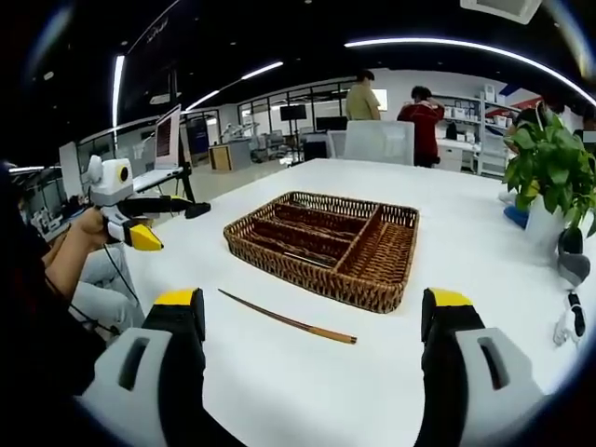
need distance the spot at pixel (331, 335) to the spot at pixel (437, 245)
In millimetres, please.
301

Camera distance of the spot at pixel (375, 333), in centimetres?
20.4

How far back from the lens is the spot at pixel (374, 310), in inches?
9.3

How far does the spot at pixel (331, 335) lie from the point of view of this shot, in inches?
8.3

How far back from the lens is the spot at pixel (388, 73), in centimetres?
382.3

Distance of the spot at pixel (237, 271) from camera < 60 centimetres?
yep

